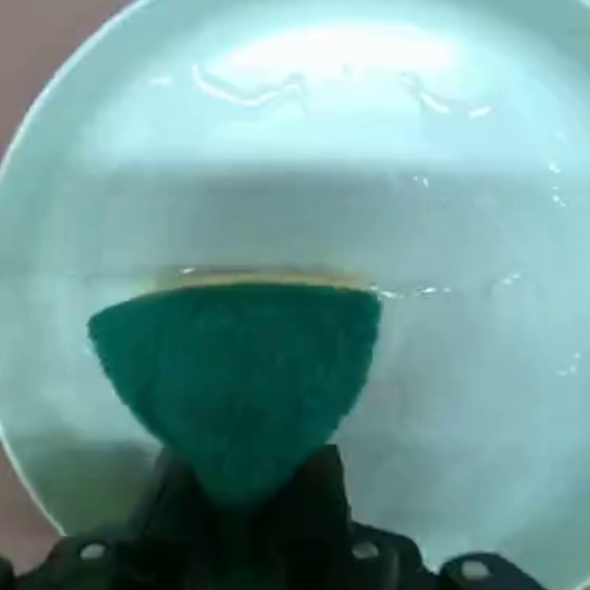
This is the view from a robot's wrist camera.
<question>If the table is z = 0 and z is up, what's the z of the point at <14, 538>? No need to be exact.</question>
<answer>0in</answer>
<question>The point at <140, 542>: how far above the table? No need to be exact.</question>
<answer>3in</answer>
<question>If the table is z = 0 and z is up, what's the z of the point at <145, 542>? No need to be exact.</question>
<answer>3in</answer>
